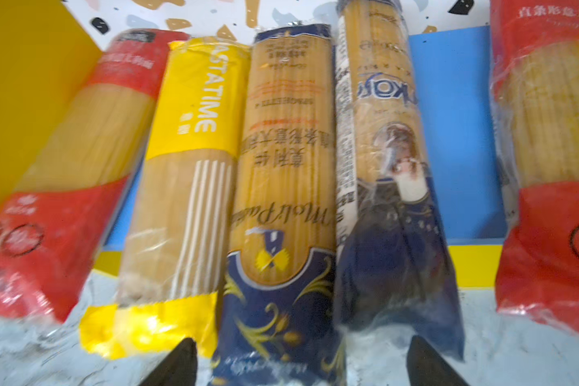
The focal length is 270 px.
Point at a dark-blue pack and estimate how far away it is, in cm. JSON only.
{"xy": [281, 207], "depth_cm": 16.6}
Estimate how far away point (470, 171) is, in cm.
19.3
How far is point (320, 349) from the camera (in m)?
0.131
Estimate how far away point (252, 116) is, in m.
0.212
